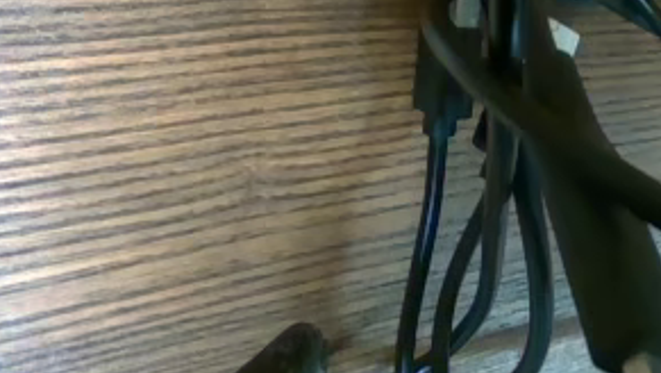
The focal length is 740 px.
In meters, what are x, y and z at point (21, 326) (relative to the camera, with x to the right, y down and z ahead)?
(-0.049, 0.022, 0.135)

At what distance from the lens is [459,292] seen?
16.3 cm

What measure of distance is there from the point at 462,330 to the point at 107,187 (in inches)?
2.98

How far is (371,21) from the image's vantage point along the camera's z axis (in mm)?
131

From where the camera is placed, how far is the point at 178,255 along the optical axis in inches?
5.46

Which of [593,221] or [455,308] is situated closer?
[593,221]

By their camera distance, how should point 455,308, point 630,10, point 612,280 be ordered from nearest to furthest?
point 612,280, point 630,10, point 455,308

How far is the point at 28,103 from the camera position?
4.76 inches

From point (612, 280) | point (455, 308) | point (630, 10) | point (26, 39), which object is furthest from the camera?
point (455, 308)

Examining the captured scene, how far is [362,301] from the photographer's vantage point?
0.509ft

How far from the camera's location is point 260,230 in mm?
142

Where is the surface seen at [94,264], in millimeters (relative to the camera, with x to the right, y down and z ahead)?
(-38, 12, 135)

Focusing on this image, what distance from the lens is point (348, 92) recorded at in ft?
0.446

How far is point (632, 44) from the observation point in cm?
15.1

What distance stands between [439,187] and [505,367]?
0.188 feet

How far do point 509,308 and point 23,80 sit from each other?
10.9cm

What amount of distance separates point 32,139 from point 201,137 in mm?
24

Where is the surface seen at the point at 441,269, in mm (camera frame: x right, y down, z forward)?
(24, 18, 159)

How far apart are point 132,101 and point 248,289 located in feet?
0.138

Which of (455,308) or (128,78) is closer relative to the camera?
(128,78)

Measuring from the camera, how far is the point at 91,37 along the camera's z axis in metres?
0.120

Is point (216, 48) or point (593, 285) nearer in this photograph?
point (593, 285)
